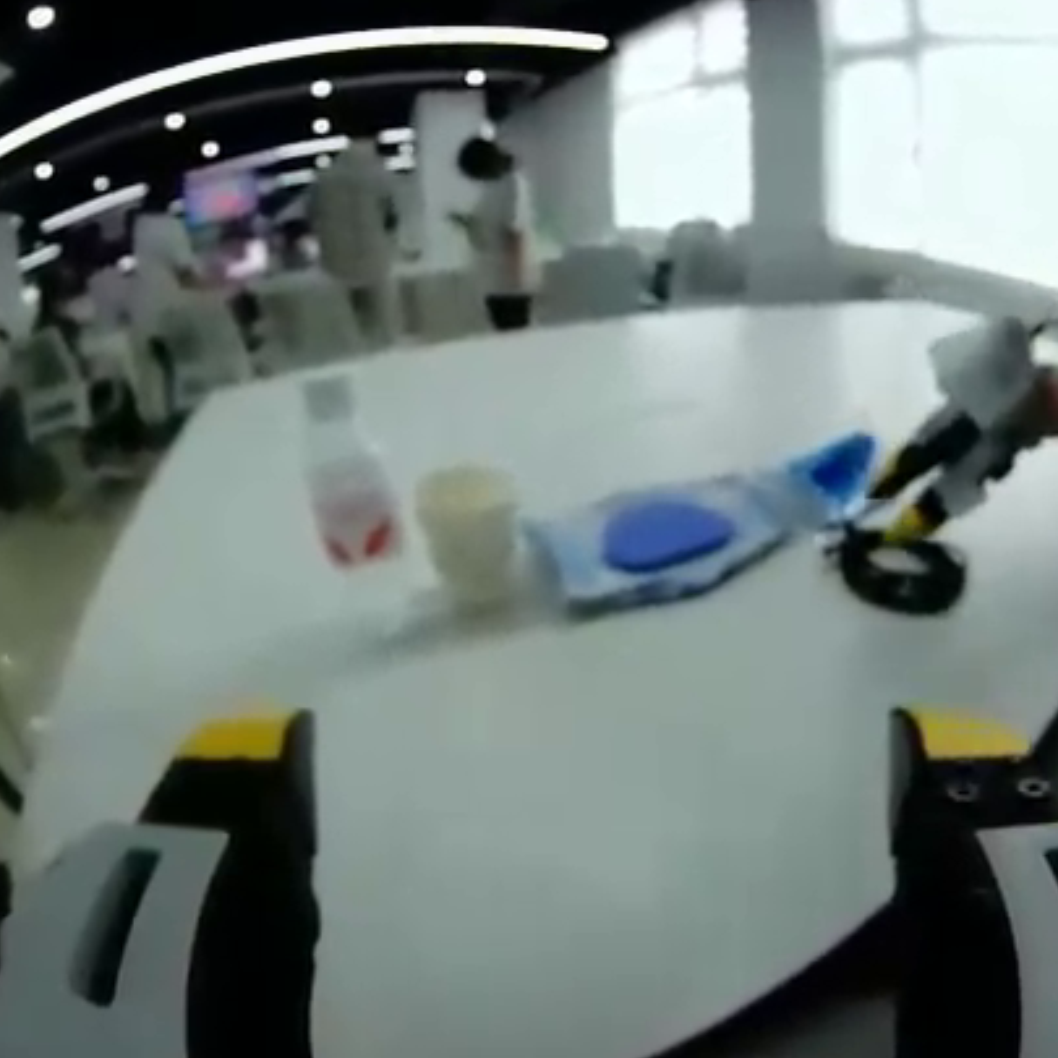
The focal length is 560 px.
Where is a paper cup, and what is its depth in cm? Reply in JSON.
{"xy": [463, 505], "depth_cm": 33.8}
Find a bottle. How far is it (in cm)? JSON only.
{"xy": [353, 500], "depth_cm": 29.8}
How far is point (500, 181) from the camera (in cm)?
245.9
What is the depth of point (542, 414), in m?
0.715
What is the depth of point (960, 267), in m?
2.056
